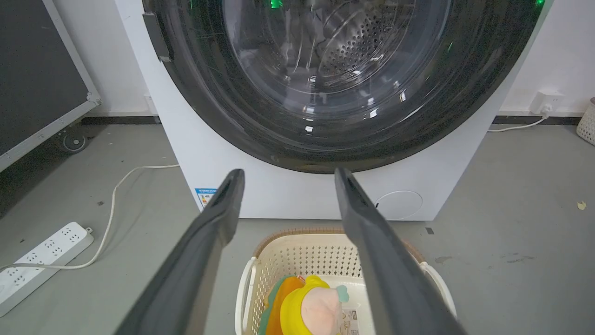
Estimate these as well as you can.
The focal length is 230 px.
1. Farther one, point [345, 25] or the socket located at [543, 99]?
The socket located at [543, 99]
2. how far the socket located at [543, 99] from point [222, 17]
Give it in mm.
About 1261 mm
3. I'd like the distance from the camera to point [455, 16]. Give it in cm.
About 28.0 cm
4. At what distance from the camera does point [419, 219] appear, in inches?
About 22.7 in
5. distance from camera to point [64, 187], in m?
About 0.778 m
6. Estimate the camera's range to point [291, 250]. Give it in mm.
About 444 mm
